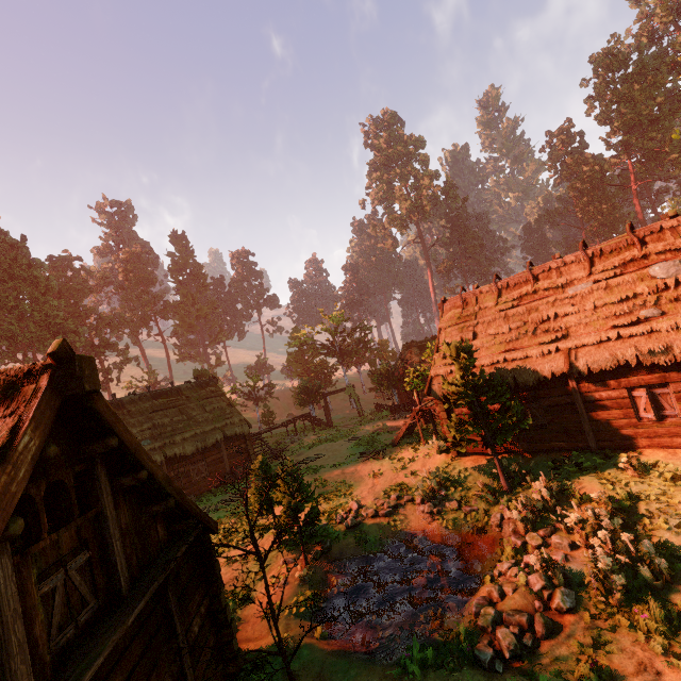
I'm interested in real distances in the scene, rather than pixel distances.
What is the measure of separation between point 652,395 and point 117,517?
1598 centimetres

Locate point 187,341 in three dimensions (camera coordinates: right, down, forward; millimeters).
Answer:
(-27004, 94, 60219)

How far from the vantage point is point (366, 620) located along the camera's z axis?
9781 mm

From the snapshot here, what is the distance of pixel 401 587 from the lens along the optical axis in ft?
35.2

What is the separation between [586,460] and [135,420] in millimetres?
25277

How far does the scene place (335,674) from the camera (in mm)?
7820

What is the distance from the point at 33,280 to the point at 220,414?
32.4 m

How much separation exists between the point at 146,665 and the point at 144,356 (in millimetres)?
65633

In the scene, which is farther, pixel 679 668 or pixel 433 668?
pixel 433 668

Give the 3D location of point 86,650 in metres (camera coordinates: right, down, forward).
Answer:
(-3.52, 4.30, 4.72)

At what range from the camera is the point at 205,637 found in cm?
773

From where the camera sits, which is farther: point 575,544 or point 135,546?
point 575,544

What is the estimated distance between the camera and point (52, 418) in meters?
4.75

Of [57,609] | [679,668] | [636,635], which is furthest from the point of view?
[636,635]

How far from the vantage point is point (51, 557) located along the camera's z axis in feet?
15.7

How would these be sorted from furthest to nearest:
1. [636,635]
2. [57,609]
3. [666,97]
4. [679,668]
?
[666,97] > [636,635] > [679,668] > [57,609]

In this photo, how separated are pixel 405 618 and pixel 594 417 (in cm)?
978

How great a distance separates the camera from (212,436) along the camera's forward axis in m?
24.0

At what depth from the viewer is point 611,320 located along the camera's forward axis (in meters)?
12.8

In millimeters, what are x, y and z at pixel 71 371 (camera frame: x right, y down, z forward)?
(-4001, 467, 5070)

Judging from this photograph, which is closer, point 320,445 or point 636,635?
point 636,635

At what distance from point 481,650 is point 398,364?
86.7ft

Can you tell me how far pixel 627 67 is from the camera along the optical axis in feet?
179
